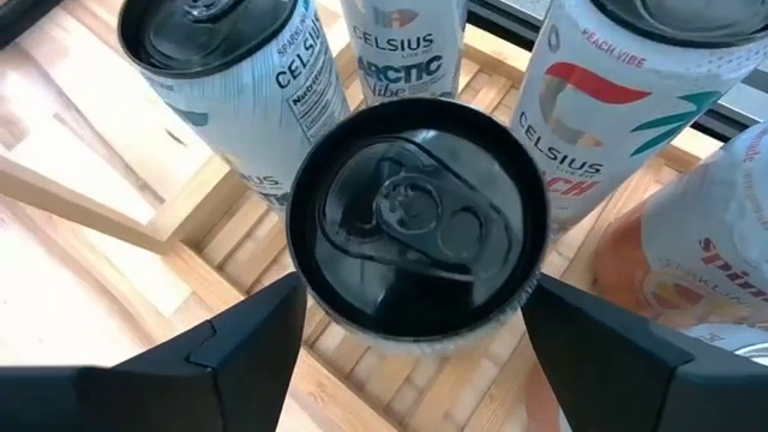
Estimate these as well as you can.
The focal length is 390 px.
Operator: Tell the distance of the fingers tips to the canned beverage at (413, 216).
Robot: about 3.1 cm
